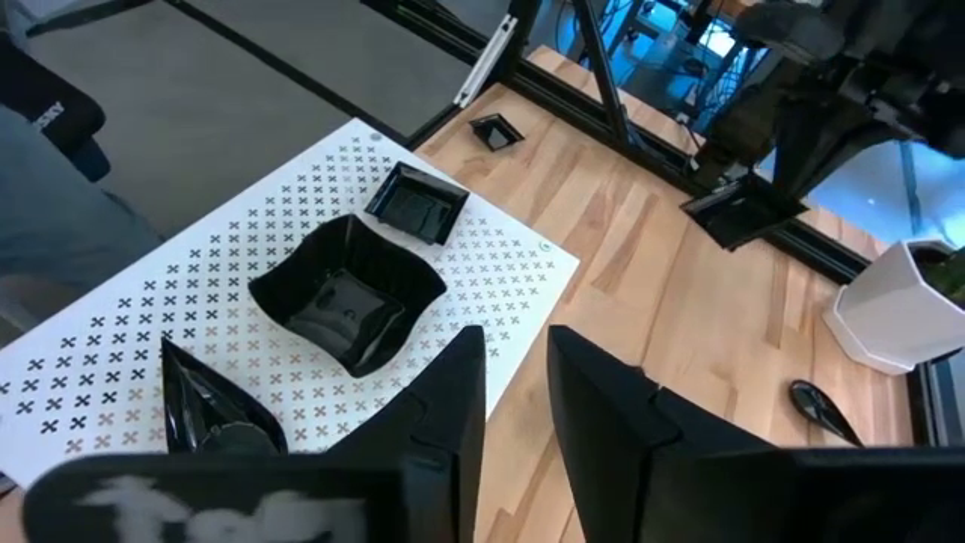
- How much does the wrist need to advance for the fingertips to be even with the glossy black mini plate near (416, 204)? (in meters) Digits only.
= 0.272
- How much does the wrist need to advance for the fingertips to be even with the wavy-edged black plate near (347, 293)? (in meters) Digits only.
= 0.195
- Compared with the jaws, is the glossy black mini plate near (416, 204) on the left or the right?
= left
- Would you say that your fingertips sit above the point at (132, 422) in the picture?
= yes
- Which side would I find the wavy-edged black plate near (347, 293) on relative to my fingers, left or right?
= left
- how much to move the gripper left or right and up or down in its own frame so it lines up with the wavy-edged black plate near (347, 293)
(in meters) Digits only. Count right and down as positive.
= (-0.097, 0.071)
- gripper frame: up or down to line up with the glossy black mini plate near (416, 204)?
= down
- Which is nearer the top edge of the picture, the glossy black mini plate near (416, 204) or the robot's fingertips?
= the glossy black mini plate near (416, 204)
